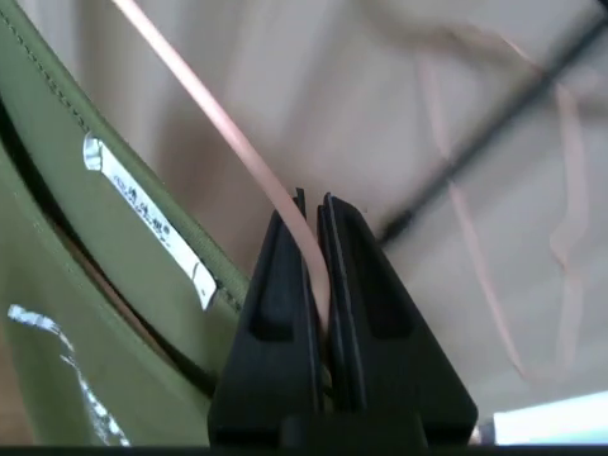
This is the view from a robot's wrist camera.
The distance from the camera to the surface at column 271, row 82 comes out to 629mm.
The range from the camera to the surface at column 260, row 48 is 587mm.
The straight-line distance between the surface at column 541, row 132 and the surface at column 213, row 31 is 519mm.
